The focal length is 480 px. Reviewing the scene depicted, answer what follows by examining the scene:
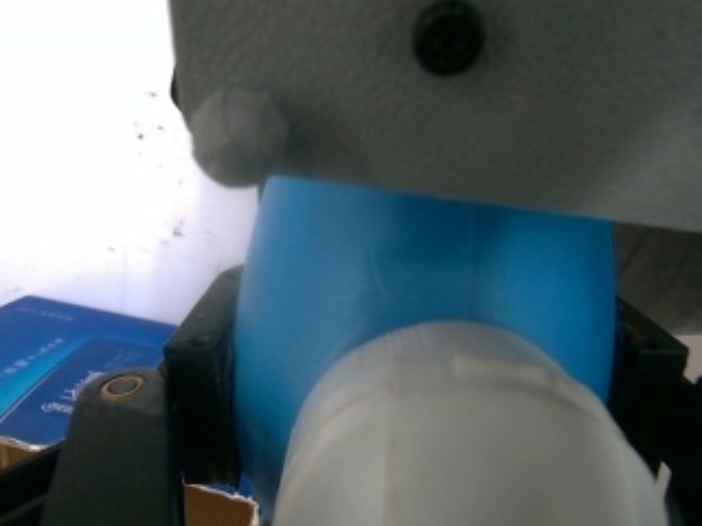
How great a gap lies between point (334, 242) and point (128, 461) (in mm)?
41

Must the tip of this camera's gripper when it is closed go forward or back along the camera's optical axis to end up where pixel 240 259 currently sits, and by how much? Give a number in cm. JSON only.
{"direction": "forward", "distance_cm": 26.3}

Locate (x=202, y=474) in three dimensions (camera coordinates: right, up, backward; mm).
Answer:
(-25, -36, -80)

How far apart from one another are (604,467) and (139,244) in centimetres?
38.3

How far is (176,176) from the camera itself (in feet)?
1.184

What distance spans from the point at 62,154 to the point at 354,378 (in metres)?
0.386

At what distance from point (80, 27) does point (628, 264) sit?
517 millimetres

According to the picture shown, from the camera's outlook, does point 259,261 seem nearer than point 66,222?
Yes

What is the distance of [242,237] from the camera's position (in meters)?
0.371

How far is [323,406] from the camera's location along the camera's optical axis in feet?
0.200

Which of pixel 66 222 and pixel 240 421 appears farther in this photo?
pixel 66 222

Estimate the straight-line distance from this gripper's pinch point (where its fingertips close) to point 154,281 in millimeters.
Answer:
321

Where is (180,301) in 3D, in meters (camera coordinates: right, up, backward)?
(-0.139, -0.031, -0.389)

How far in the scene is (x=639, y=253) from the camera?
0.468 metres

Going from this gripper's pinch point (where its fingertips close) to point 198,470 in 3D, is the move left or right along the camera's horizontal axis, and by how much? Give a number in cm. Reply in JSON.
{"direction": "left", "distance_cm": 3.5}

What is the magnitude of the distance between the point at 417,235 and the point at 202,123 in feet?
0.119

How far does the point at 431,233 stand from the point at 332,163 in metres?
0.025

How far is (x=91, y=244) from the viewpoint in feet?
1.252

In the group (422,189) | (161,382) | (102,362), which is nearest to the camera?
(422,189)

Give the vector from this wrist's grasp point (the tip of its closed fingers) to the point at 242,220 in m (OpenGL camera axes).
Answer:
(-0.093, 0.041, -0.253)

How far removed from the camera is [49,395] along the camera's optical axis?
0.920 feet

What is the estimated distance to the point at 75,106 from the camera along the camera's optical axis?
35.2 cm

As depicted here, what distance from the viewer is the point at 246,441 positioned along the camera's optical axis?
8.0 centimetres

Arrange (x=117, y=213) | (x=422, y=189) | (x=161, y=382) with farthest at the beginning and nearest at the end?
(x=117, y=213) → (x=161, y=382) → (x=422, y=189)

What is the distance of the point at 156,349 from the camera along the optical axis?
0.352 m

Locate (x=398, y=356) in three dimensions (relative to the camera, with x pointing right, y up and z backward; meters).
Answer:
(0.006, -0.012, -0.063)

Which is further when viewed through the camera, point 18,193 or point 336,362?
point 18,193
